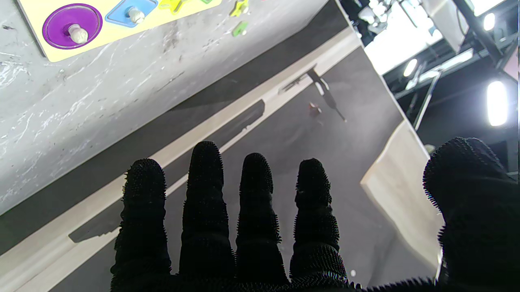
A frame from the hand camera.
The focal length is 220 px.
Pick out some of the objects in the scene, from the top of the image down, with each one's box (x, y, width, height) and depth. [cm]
1. purple oval puzzle piece: [42, 3, 61, 46]; 17.9 cm
2. green puzzle piece: [232, 21, 16, 16]; 45.6 cm

